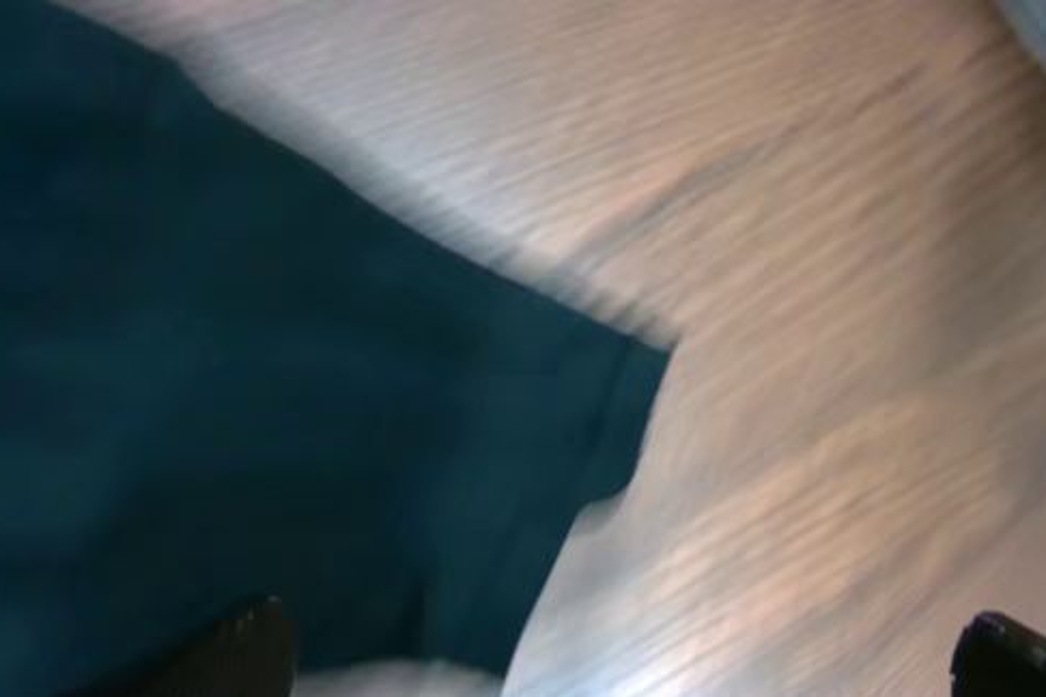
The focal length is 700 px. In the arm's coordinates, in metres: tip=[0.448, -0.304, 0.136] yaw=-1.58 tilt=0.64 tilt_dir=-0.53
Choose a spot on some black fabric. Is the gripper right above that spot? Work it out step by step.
Black fabric: at (270, 407)
Where the gripper would land: (473, 528)
Error right in the picture ≈ -0.061 m
Error up in the picture ≈ 0.036 m
Picture right, in the arm's axes = (cos(yaw), sin(yaw)) = (cos(-1.58), sin(-1.58)) = (-0.009, -1.000)
Picture up, in the arm's axes = (-sin(yaw), cos(yaw)) = (1.000, -0.009)
Move = error right × picture right + error up × picture up = -0.061 × (-0.009, -1.000) + 0.036 × (1.000, -0.009) = (0.037, 0.061) m
Target = tip + move = (0.448, -0.304) + (0.037, 0.061) = (0.485, -0.243) m
Length of the move = √(0.037² + 0.061²) = 0.071 m
Lined up (within 0.02 m)? 0.071 ≥ 0.02, so no
